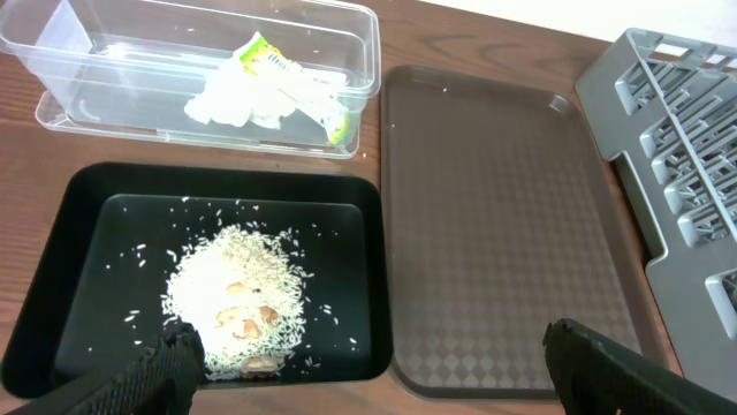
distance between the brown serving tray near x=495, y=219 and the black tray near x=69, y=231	41.3 cm.
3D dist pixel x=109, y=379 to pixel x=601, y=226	51.7 cm.
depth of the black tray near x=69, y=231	30.7 cm.
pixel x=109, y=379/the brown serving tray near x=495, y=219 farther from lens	The brown serving tray near x=495, y=219.
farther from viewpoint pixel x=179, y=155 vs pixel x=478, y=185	Pixel x=478, y=185.
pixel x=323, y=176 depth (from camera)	36.5 cm.
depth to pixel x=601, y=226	46.1 cm.
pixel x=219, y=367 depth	30.2 cm.
